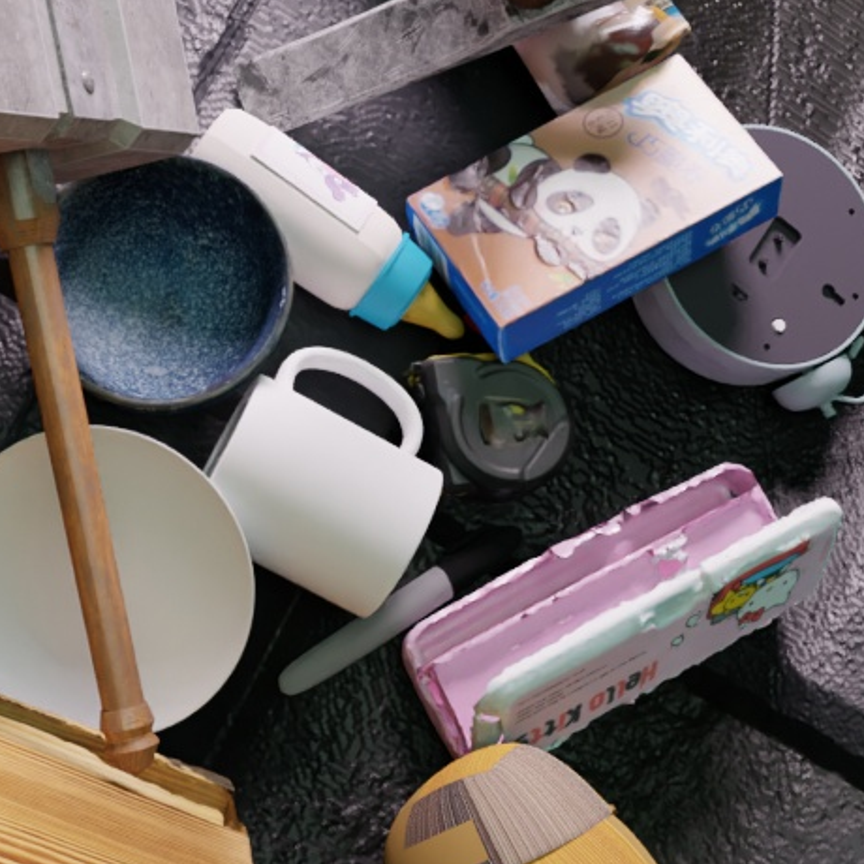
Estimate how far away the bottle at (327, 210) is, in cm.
78.6
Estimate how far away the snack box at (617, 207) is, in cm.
79.6
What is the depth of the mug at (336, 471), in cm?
76.3
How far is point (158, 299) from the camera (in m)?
0.720
